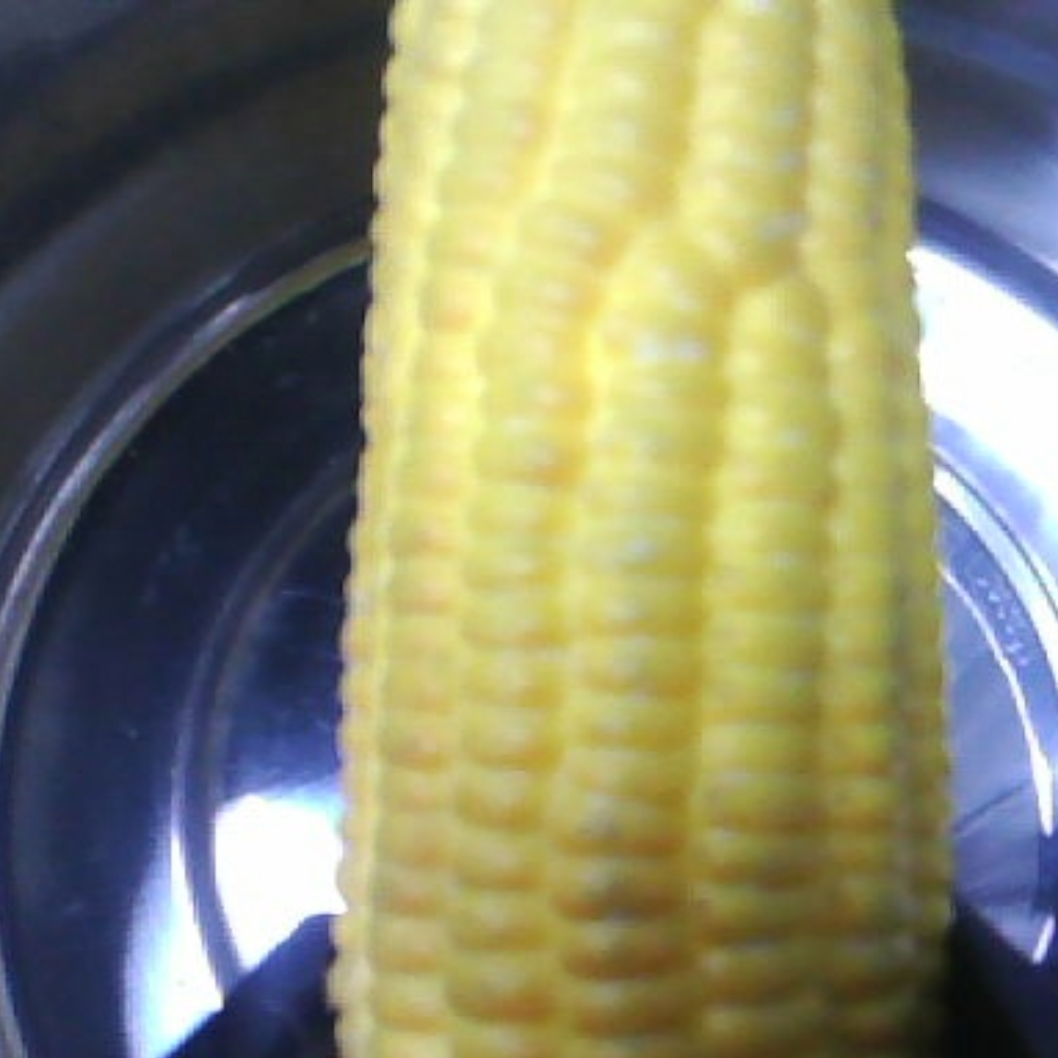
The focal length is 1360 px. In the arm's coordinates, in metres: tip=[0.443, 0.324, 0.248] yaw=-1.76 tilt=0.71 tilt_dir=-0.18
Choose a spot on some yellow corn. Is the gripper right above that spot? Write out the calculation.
Yellow corn: at (642, 694)
Where the gripper would land: (639, 1004)
Offset right in the image ~ 0.001 m
Offset up in the image ~ 0.015 m
Image right, in the arm's axes = (cos(yaw), sin(yaw)) = (cos(-1.76), sin(-1.76)) = (-0.188, -0.982)
Image up, in the arm's axes = (-sin(yaw), cos(yaw)) = (0.982, -0.188)
Move = offset right * image right + offset up * image up = 0.001 * (-0.188, -0.982) + 0.015 * (0.982, -0.188) = (0.015, -0.004) m
Target = tip + move = (0.443, 0.324) + (0.015, -0.004) = (0.458, 0.320) m
Length of the move = sqrt(0.015**2 + (-0.004)**2) = 0.016 m
Lined up (within 0.02 m)? 0.016 < 0.02, so yes
